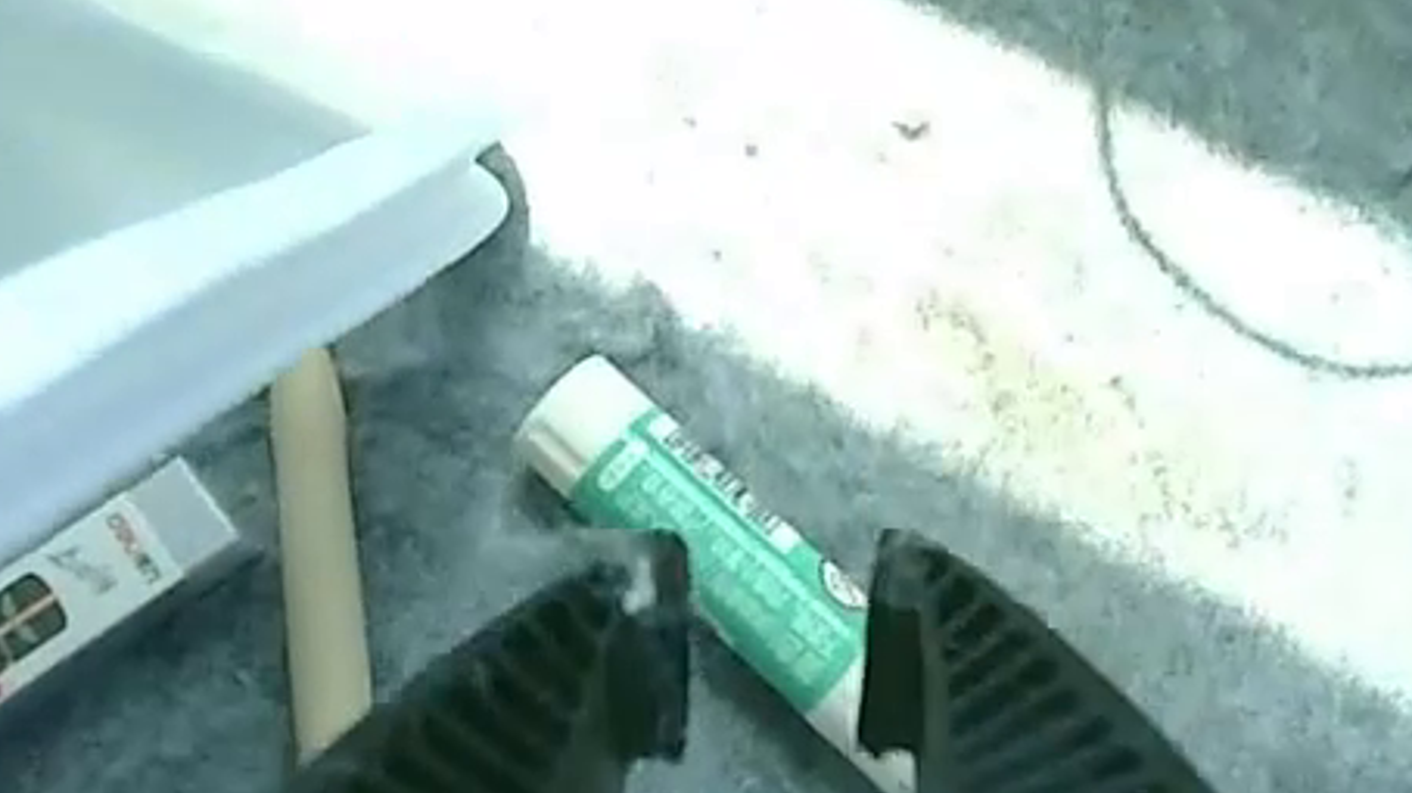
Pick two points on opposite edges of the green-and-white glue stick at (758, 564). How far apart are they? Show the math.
Actual size ≈ 1.7 cm
Edge pixels: (708, 619), (790, 530)
Size in pixels = √((790 - 708)² + (619 - 530)²) = 121 px
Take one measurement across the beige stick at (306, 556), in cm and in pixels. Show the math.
Actual size ≈ 1.0 cm
Edge pixels: (281, 559), (355, 552)
Size in pixels = √((355 - 281)² + (559 - 552)²) = 74 px
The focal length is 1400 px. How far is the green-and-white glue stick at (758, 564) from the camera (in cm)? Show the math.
Depth = focal length × actual size / size in pixels = 1400 × 1.7 / 121 = 19.7 cm
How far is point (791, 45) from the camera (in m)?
0.250
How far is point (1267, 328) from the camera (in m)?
0.244
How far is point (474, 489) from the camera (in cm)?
21.7
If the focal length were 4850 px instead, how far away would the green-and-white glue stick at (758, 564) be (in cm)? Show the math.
Depth = focal length × actual size / size in pixels = 4850 × 1.7 / 121 = 68.1 cm
